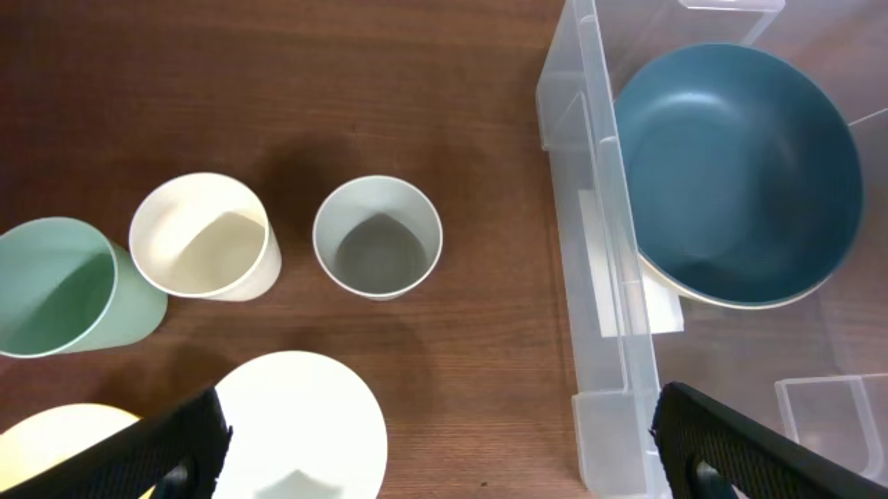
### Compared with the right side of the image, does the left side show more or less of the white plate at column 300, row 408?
more

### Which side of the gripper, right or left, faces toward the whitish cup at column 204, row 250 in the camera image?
left

